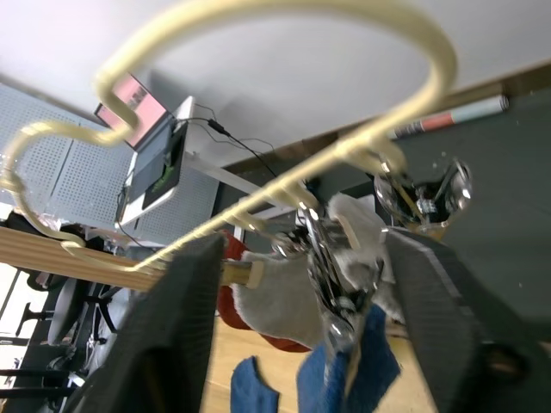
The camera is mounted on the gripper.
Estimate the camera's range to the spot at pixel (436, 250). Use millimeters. Roughly 82 millimeters from the viewpoint.
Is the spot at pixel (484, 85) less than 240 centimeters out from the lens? yes
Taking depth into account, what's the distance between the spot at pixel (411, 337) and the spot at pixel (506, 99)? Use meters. Approximately 1.190 meters.
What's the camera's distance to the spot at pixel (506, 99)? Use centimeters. Roughly 100.7 centimeters.
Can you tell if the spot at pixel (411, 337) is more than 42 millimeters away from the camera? yes
